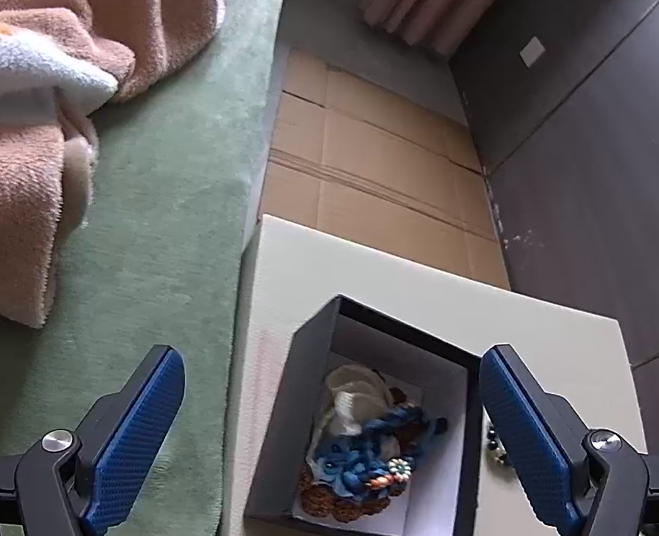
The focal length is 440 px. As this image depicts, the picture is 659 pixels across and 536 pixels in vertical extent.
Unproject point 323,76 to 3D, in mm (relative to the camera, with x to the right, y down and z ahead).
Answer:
(-17, -562, 1222)

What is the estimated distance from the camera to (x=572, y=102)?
1011mm

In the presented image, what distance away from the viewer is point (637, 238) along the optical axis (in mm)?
774

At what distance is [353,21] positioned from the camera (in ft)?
4.908

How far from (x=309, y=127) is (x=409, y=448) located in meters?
0.960

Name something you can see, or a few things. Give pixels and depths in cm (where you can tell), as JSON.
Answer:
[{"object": "black box", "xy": [279, 421], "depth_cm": 21.9}, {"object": "white table", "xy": [542, 327], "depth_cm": 38.7}, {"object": "blue braided bracelet", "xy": [380, 449]}]

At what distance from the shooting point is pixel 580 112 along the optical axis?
98.2 centimetres

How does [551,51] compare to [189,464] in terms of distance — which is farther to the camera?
[551,51]

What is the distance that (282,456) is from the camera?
0.634ft

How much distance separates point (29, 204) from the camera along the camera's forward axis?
16.3 centimetres

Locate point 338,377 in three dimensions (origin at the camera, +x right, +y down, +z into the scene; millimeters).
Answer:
(5, 58, 230)

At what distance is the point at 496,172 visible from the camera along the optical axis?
127.3cm

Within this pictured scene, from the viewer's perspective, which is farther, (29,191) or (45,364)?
(45,364)

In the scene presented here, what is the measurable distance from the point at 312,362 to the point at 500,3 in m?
1.705

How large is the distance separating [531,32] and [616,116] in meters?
0.537

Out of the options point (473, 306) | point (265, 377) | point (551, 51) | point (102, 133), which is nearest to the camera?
point (265, 377)

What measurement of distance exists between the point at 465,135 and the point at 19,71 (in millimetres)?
1444

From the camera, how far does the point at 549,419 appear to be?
3.26 inches
